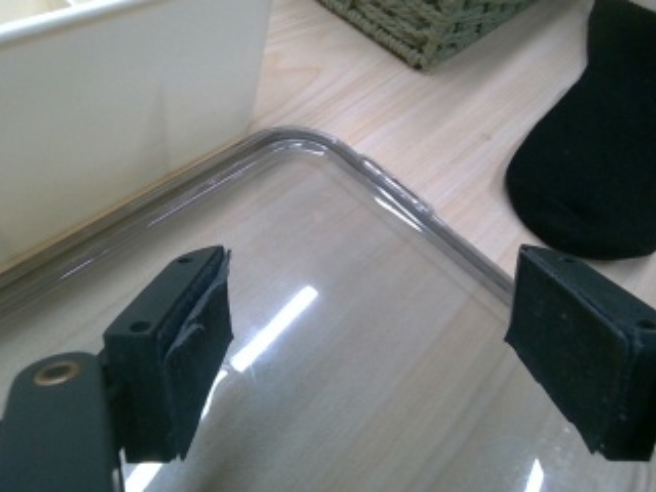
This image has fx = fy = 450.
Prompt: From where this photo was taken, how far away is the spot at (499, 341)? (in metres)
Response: approx. 0.164 m

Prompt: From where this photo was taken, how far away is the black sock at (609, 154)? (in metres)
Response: approx. 0.233 m

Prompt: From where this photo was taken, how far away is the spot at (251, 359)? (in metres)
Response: approx. 0.142 m

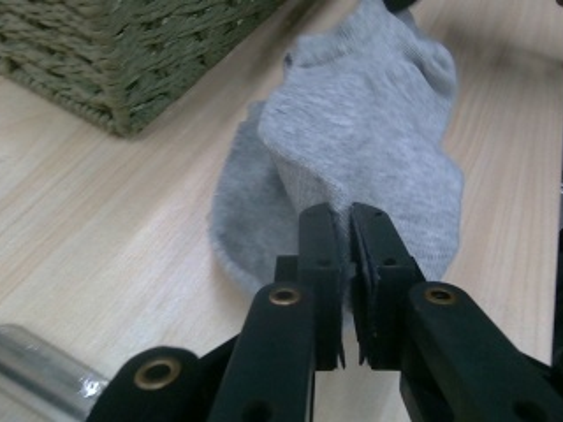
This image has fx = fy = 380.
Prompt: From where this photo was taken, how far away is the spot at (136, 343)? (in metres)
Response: approx. 0.128 m

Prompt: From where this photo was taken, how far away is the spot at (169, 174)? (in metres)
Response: approx. 0.165 m

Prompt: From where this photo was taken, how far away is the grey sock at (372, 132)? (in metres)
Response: approx. 0.130 m

